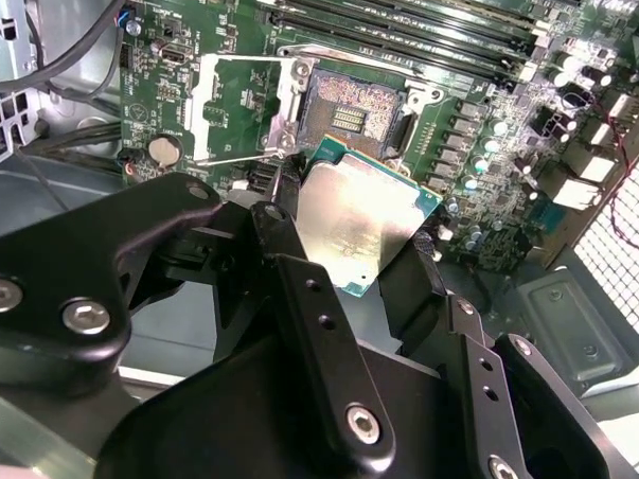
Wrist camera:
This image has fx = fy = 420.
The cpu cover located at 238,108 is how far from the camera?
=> Estimated at 26.6 centimeters.
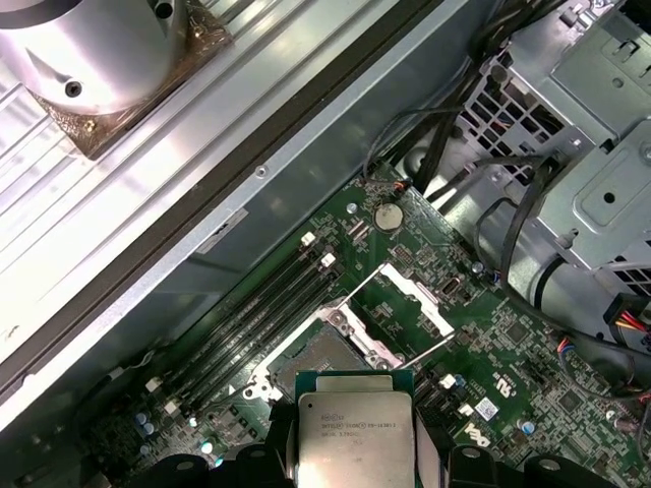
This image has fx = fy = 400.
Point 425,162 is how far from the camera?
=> Estimated at 31.3 centimeters.
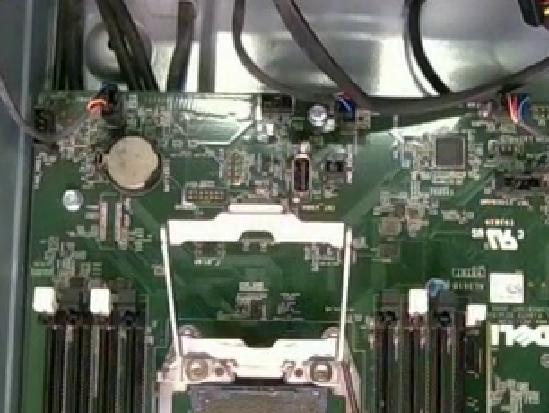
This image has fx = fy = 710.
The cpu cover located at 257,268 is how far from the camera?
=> Estimated at 27.3 centimeters.
